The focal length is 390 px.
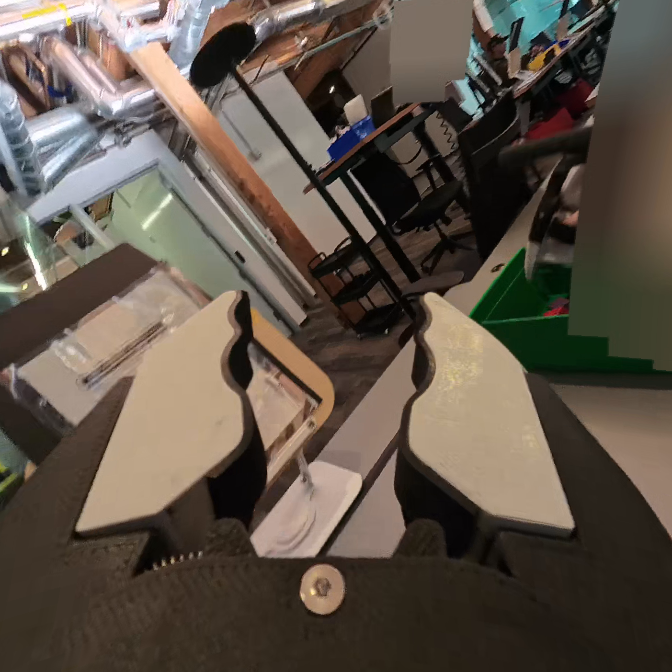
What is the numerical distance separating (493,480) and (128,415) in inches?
2.81

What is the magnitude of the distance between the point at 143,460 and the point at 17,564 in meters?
0.02

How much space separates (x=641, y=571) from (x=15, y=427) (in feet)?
1.85

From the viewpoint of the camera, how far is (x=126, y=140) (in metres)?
3.64

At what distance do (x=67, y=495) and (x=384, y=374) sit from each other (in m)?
0.77

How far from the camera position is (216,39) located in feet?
5.49

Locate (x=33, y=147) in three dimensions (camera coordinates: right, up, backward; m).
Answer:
(-2.039, 1.275, -2.534)

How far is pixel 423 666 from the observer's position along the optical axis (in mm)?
45

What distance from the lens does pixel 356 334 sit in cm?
331.7

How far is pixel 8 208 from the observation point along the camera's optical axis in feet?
8.88

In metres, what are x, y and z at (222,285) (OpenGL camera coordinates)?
(-1.406, 0.642, -4.752)

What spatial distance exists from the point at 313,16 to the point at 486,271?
4.66 meters

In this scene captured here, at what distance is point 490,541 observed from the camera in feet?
0.21

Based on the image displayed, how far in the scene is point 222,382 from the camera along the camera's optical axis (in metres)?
0.09

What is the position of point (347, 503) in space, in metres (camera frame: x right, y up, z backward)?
(0.016, -0.240, -0.569)

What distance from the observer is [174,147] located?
4231 mm

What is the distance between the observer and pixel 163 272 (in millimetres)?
543

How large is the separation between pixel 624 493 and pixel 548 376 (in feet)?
1.71
